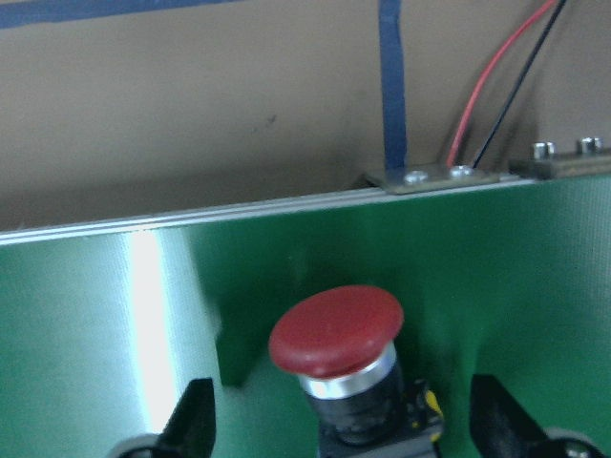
<question>How far away from the viewer does the surface at column 220, row 160 sit? (Unit: cm)</question>
<answer>20.6cm</answer>
<question>Which of the two, the surface at column 293, row 295 or the surface at column 211, row 159, is further from the camera?</question>
<answer>the surface at column 211, row 159</answer>
<question>The surface at column 390, row 79: less than 9cm from camera? Return a boolean.</question>
<answer>false</answer>
<question>Report the depth value at the surface at column 425, row 16. (Unit: cm)</question>
<answer>19.3cm</answer>
<question>Report the depth value at the surface at column 271, row 405. (Unit: cm)</question>
<answer>15.4cm</answer>
<question>Tell me the distance between the surface at column 390, row 79 and the surface at column 425, row 16. (Unit: cm)</question>
<answer>3.0cm</answer>
<question>Looking at this photo, what's the depth of the surface at column 387, row 211? (Unit: cm)</question>
<answer>13.9cm</answer>
<question>What is the direct line distance between the surface at column 271, row 405 and the surface at column 211, row 159? (Unit: cm)</question>
<answer>11.1cm</answer>
